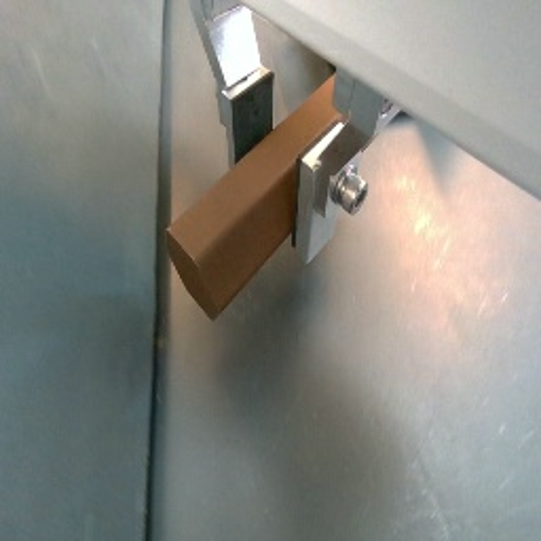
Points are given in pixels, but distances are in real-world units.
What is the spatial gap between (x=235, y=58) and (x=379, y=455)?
13.4 centimetres

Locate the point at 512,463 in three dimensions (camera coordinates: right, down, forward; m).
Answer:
(0.098, 0.057, 0.129)

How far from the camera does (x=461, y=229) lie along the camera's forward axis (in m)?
0.18

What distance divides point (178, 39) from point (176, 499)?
0.960 ft

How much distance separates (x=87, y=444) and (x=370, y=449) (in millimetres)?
107

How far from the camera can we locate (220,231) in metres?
0.12

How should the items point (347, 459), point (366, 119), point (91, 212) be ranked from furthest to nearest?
point (91, 212), point (347, 459), point (366, 119)

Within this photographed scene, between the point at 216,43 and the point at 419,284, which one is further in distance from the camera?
the point at 419,284

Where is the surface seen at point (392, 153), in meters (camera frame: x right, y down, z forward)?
(0.084, -0.058, 0.217)

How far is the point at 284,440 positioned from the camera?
137 mm

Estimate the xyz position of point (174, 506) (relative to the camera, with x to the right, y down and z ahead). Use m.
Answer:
(-0.035, 0.069, 0.128)

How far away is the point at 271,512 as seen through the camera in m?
0.12

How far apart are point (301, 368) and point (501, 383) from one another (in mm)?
88

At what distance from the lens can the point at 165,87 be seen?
0.27m

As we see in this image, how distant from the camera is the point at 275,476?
0.13m

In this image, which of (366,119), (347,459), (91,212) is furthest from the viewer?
(91,212)

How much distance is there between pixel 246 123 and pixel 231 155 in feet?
0.04

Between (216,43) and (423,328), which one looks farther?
(423,328)

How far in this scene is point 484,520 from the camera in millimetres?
120

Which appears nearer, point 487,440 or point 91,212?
point 487,440

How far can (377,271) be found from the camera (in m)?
0.17

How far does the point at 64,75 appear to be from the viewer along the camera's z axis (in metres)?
0.18
